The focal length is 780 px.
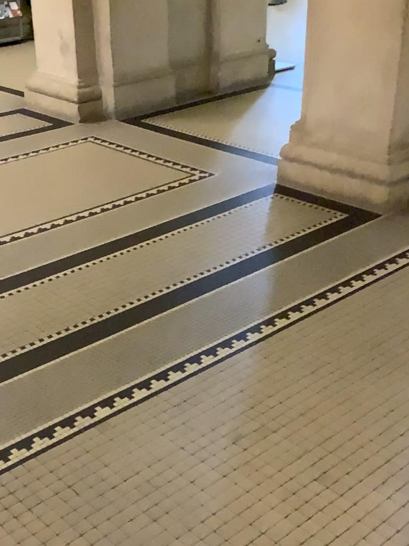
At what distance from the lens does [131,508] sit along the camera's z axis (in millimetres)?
2044

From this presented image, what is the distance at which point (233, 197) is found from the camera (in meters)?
4.28

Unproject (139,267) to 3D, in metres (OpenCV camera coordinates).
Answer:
(-0.29, -0.03, 3.46)

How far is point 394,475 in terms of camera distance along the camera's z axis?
219 cm

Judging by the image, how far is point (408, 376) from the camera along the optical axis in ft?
8.66

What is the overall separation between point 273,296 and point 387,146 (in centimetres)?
126

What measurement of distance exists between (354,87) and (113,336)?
1.97 m

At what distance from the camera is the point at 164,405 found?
8.15ft

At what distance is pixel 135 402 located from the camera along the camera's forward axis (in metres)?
2.50

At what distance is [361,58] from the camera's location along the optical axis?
3.96 metres

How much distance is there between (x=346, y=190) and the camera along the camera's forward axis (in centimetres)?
415

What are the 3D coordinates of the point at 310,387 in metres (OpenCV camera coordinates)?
(0.35, 0.38, 2.59)

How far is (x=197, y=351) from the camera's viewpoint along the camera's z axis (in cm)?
279

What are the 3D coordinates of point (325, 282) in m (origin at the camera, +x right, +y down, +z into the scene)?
(0.51, 0.04, 3.33)
